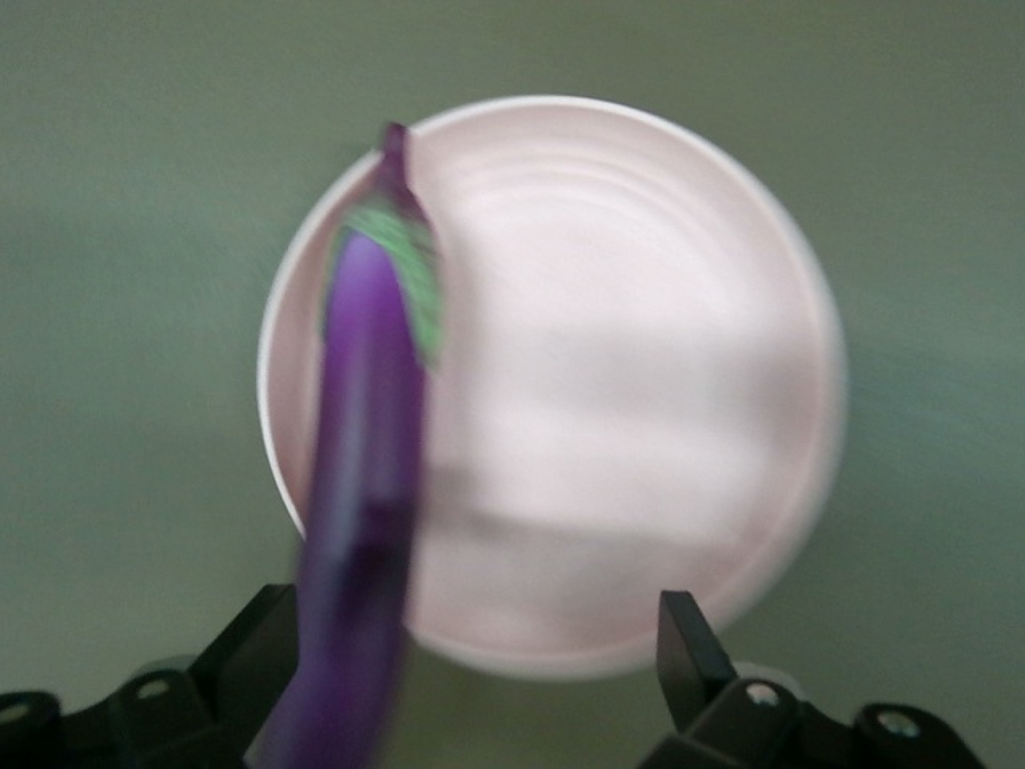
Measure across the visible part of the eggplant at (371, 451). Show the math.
Physical span ~ 3.3 cm
Edge pixels: (317, 444), (421, 459)
Apparent span = sqrt((421 - 317)**2 + (459 - 444)**2) = 105 px
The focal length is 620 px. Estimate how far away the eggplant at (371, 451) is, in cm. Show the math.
Depth = focal length * physical span / apparent span = 620 * 3.3 / 105 = 19.5 cm
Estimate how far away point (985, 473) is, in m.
0.236
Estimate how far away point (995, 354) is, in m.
0.232
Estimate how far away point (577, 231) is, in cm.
22.8
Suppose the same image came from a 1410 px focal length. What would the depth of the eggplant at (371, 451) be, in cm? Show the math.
Depth = focal length * physical span / apparent span = 1410 * 3.3 / 105 = 44.3 cm
